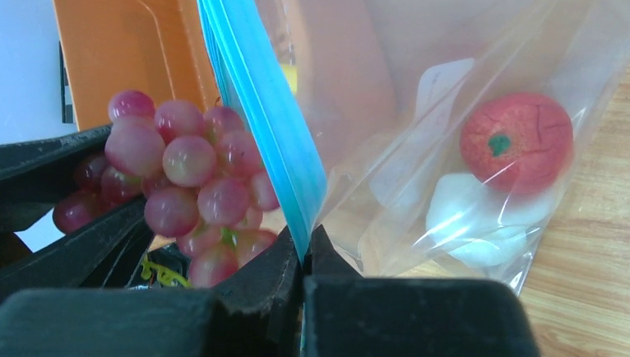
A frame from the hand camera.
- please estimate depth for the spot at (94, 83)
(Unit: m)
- 0.370 m.
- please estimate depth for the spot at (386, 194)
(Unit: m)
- 0.324 m.
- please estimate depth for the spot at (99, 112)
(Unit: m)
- 0.364 m.
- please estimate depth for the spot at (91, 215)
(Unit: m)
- 0.134 m.
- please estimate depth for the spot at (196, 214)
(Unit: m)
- 0.123 m.
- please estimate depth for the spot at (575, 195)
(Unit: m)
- 0.246 m.
